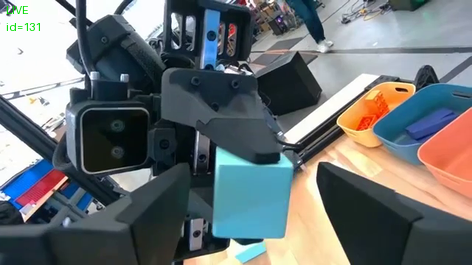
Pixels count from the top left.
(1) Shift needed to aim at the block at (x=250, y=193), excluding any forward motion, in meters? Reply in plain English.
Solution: Move 0.003 metres to the left and 0.010 metres down to align with the block at (x=250, y=193).
